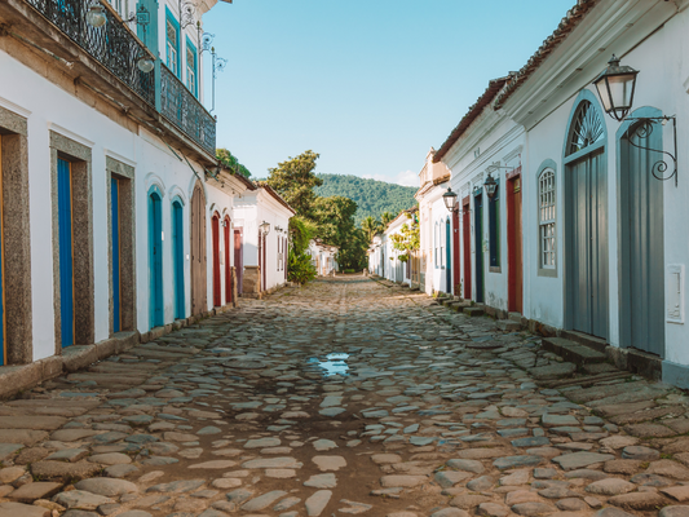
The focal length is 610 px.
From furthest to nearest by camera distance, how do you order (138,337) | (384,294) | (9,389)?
(384,294)
(138,337)
(9,389)

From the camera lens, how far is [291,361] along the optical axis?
8.26 meters

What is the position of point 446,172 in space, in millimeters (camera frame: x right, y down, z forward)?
(3976, -3346, 23700)

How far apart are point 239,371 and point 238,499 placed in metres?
4.21

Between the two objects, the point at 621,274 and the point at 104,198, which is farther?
the point at 104,198

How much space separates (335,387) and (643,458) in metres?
3.44

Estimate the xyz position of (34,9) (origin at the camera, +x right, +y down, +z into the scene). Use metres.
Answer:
(-2.86, -2.29, 5.59)

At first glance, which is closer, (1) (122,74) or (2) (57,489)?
(2) (57,489)

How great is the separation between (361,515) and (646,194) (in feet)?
14.5

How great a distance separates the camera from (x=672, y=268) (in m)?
5.31

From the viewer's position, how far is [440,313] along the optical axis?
14.5m

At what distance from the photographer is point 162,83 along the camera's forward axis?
10334 millimetres

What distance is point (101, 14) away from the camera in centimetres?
684

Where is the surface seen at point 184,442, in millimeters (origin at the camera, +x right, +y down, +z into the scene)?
(-1176, 1352, 4461)

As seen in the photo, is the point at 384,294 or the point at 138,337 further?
the point at 384,294

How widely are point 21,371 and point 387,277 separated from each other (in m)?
40.8

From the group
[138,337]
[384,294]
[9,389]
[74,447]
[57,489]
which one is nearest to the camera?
[57,489]

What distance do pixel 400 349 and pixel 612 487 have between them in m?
5.86

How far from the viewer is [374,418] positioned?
5.21 m

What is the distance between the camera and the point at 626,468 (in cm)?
356

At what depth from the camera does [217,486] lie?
3543mm

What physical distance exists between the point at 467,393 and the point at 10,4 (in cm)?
544

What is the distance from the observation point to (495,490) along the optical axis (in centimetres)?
341
